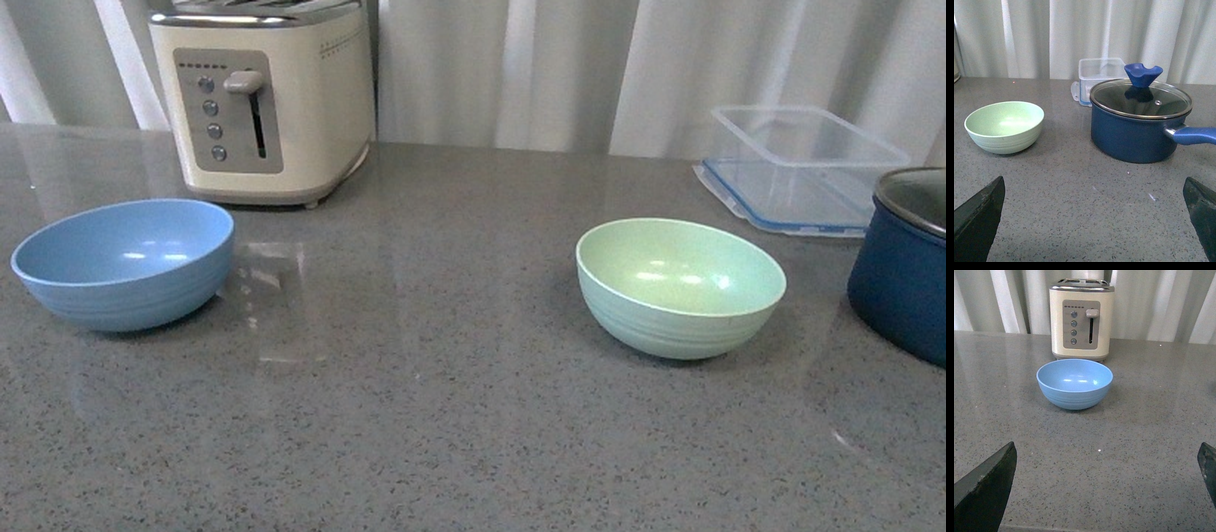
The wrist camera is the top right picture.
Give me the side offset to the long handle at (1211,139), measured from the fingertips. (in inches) 6.2 inches right
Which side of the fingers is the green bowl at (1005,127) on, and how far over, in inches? 5.6 inches left
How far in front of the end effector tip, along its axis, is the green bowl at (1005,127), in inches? Around 11.9 inches
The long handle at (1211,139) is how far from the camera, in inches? Around 10.1 inches
